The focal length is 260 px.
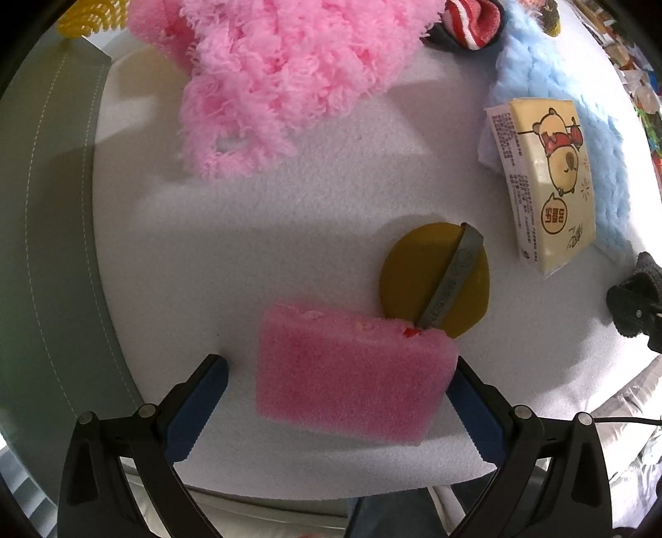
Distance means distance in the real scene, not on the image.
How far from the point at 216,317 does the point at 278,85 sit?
97mm

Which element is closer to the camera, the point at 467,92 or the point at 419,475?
the point at 467,92

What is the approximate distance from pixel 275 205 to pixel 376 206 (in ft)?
0.118

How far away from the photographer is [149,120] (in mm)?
84

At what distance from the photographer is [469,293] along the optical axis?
89mm

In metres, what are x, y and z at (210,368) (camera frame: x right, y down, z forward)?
(-0.046, 0.037, 0.084)

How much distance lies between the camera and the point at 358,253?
0.090 meters

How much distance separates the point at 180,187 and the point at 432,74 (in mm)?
117

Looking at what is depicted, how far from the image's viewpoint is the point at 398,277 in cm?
8.9

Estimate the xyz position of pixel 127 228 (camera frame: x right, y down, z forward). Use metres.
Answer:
(-0.094, -0.020, 0.090)

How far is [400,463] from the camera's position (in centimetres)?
10.3

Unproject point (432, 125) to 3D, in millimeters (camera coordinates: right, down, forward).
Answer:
(39, -57, 84)

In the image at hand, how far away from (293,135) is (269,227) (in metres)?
0.036

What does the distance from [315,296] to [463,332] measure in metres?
0.061

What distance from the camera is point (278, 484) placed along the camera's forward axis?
0.106 m

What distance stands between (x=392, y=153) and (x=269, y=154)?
0.045m

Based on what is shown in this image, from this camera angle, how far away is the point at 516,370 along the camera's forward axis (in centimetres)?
9.6

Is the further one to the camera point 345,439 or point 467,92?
point 345,439

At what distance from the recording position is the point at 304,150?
8.6 cm

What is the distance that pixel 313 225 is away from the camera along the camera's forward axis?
89 mm
